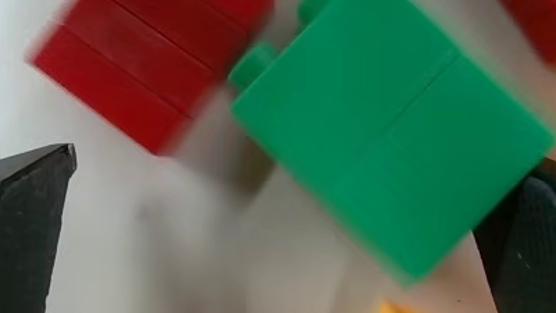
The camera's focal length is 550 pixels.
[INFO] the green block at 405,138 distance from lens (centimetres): 8.1
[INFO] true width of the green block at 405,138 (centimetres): 3.8
